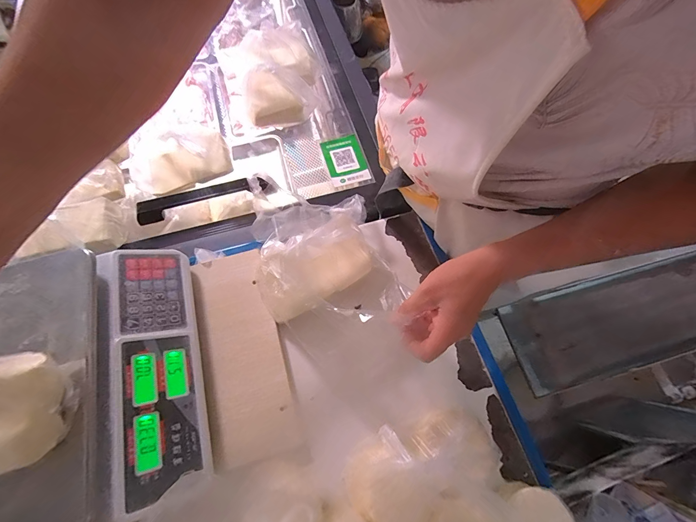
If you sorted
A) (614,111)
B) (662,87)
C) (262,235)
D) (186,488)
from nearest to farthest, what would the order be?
(662,87), (614,111), (186,488), (262,235)

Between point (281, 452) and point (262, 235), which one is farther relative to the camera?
point (262, 235)

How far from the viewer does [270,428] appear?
430 mm

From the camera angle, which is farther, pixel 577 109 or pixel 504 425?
pixel 504 425

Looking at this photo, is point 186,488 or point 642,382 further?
point 642,382

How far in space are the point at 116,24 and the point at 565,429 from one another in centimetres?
156.6

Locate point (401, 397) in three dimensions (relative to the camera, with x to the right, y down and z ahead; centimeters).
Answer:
(7.7, 19.6, 46.2)

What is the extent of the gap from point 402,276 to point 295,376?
0.752ft

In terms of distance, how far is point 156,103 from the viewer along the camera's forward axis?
0.281 metres

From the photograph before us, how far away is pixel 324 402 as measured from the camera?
1.495 ft

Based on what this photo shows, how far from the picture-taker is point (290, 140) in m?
1.113

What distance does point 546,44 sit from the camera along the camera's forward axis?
7.45 inches

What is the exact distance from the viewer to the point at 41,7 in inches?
8.21

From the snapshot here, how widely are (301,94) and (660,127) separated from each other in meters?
0.625

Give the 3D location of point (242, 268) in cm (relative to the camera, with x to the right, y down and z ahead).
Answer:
(-17.1, 1.3, 52.2)

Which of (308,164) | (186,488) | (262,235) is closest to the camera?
(186,488)

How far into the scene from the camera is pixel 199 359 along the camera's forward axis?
17.44 inches

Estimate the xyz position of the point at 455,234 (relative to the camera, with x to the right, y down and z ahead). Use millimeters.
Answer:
(162, -40, 485)

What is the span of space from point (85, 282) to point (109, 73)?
0.268m

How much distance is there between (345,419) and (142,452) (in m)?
0.242

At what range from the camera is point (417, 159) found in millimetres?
367

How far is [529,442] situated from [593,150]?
0.394 meters

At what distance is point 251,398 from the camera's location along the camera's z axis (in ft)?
1.448
